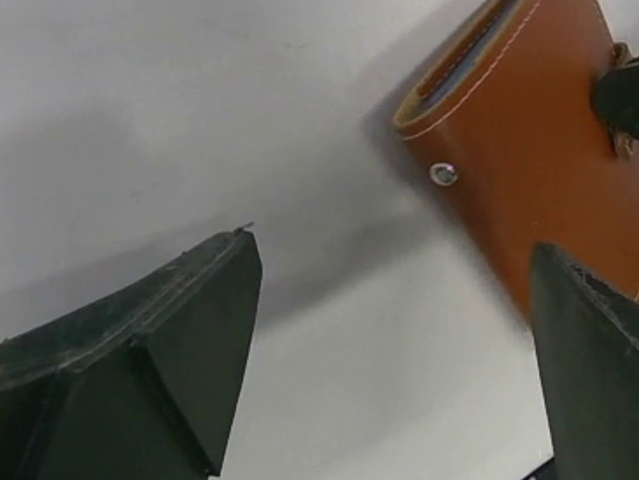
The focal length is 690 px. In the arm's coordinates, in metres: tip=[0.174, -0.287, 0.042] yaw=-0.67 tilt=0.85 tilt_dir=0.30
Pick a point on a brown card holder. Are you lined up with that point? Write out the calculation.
Brown card holder: pixel (503, 132)
Spot straight below the gripper: (321, 208)
Error right in the picture ≈ 0.037 m
Error up in the picture ≈ 0.021 m
Picture right, in the arm's axes = (cos(yaw), sin(yaw)) = (cos(-0.67), sin(-0.67)) = (0.784, -0.621)
Picture up, in the arm's axes = (-sin(yaw), cos(yaw)) = (0.621, 0.784)
Move = error right · picture right + error up · picture up = 0.037 · (0.784, -0.621) + 0.021 · (0.621, 0.784) = (0.042, -0.007) m
New position = tip + move = (0.174, -0.287) + (0.042, -0.007) = (0.216, -0.294) m
Length of the move = √(0.042² + (-0.007)²) = 0.043 m
Lined up (within 0.02 m)? 0.043 ≥ 0.02, so no
